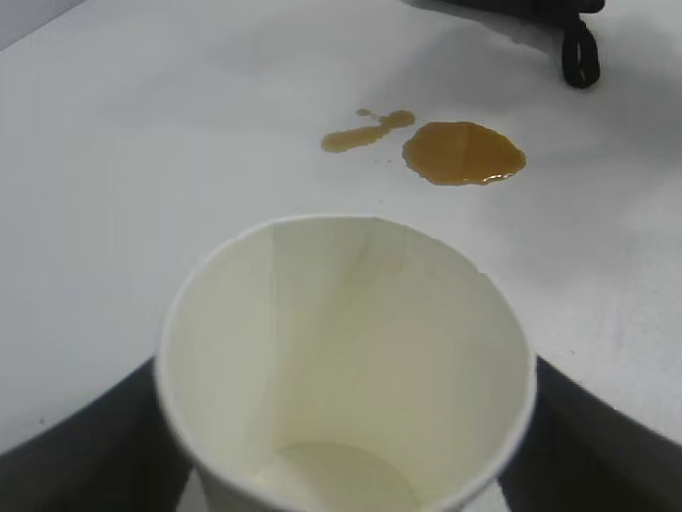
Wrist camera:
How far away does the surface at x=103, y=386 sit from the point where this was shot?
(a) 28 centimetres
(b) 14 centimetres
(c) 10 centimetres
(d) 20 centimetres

(d)

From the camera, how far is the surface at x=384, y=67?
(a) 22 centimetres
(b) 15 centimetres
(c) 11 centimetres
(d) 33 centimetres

(d)

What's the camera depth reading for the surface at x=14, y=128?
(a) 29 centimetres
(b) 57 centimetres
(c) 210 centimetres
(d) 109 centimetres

(a)

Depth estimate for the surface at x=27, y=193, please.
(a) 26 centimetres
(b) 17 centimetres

(a)

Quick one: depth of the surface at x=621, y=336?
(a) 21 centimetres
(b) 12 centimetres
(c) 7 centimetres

(a)

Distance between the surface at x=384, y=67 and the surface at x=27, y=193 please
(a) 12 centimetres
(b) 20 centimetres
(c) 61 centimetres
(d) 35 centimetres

(b)

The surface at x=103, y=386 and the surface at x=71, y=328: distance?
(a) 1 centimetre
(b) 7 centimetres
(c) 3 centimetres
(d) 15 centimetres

(c)

